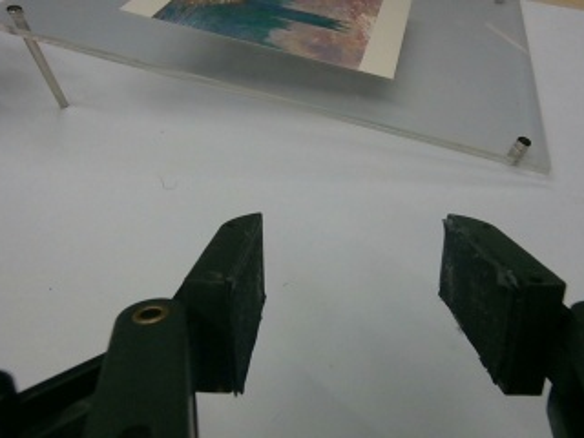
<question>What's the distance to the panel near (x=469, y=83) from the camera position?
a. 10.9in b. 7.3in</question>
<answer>a</answer>
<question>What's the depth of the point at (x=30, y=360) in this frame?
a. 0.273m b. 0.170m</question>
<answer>b</answer>
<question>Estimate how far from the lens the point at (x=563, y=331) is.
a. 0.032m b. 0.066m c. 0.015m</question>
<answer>b</answer>
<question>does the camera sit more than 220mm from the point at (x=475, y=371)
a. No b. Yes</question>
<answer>a</answer>
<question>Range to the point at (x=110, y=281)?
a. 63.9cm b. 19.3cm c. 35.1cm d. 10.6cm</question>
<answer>b</answer>
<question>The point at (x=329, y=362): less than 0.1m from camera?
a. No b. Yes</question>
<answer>a</answer>
